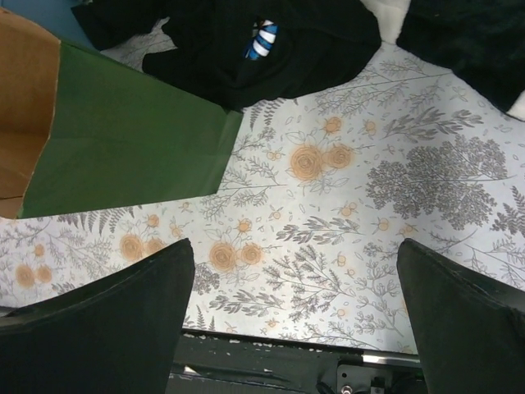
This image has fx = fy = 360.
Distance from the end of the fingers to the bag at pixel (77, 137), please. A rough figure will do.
Around 0.17 metres.
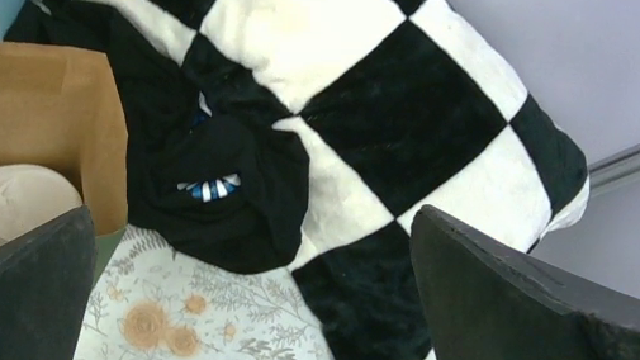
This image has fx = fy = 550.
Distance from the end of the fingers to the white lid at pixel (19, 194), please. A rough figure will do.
Around 0.32 metres.
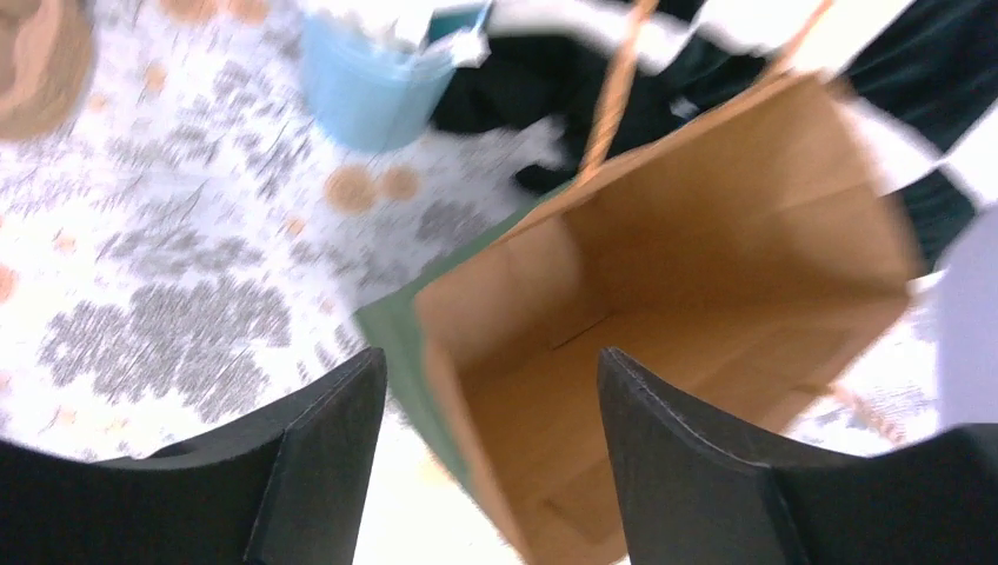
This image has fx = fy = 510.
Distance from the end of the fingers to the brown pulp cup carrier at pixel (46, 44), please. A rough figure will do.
Around 0.33 metres.
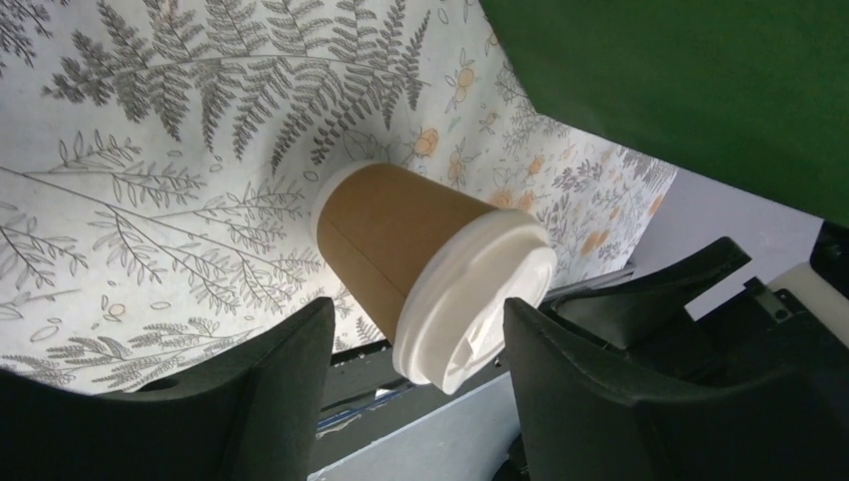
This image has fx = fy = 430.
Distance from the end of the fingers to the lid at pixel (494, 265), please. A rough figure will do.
Around 0.03 metres.
